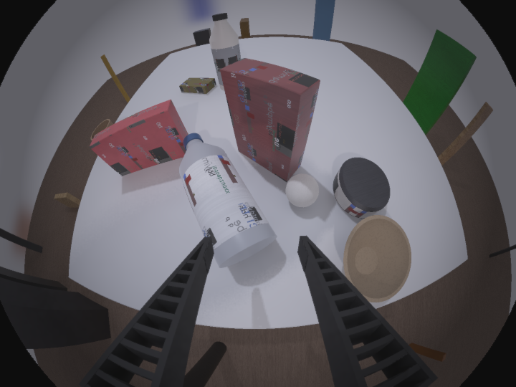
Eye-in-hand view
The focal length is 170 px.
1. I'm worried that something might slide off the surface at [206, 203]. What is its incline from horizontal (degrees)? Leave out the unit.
21
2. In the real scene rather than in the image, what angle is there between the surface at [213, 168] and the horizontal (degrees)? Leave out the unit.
17
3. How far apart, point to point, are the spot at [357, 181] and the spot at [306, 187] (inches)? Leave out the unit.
3
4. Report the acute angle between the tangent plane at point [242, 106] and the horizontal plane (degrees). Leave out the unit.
90
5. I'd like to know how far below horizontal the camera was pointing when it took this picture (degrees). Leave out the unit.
65
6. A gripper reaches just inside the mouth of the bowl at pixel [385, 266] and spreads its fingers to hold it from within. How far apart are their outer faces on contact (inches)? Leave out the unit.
4
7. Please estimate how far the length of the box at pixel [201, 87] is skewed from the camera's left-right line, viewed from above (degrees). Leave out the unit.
24
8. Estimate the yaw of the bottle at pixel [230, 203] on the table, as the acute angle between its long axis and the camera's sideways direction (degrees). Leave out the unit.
60
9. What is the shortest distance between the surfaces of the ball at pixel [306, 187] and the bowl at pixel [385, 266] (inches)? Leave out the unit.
2
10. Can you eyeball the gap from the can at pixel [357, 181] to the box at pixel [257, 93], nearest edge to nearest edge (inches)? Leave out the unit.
2
